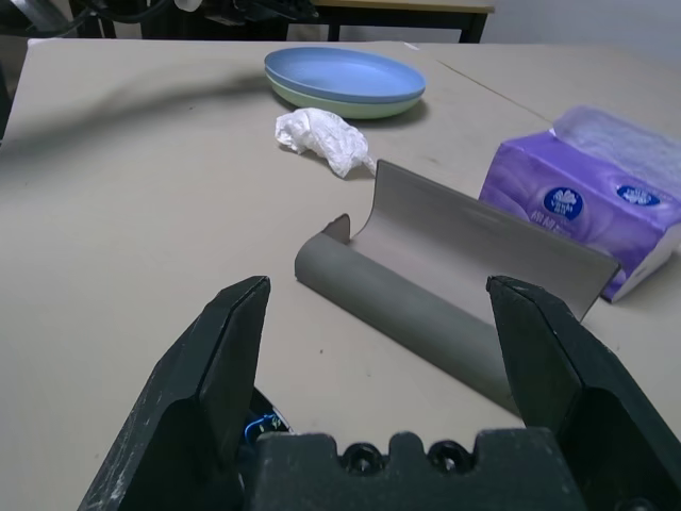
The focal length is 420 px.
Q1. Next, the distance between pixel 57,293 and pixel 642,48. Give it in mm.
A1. 1622 mm

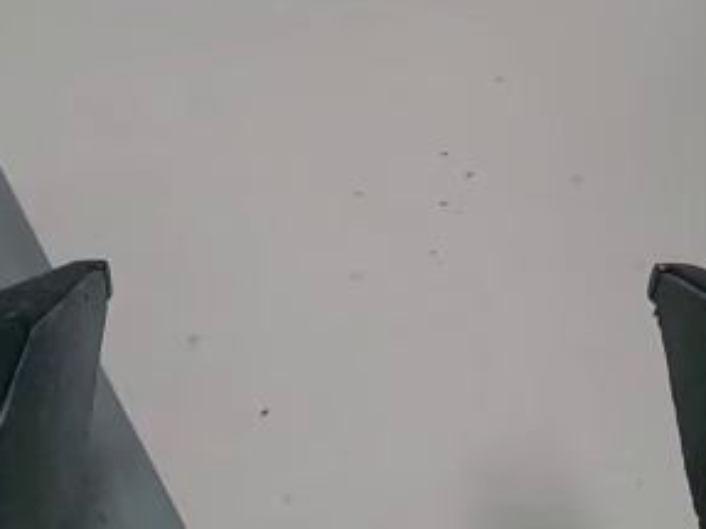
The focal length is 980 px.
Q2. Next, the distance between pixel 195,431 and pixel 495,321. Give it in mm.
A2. 66 mm

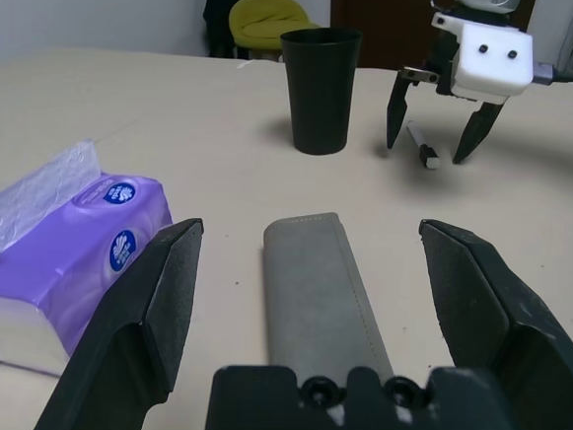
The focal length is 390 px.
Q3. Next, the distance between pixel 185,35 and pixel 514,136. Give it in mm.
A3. 2067 mm

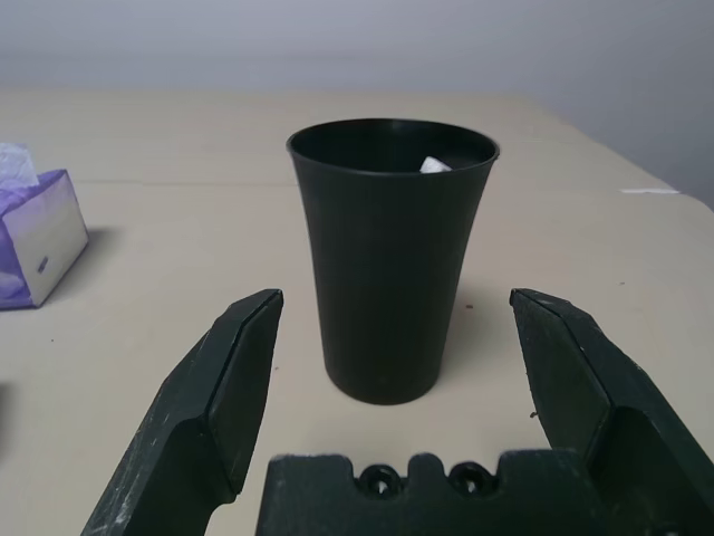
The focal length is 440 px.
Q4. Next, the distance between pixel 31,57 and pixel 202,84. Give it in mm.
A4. 512 mm

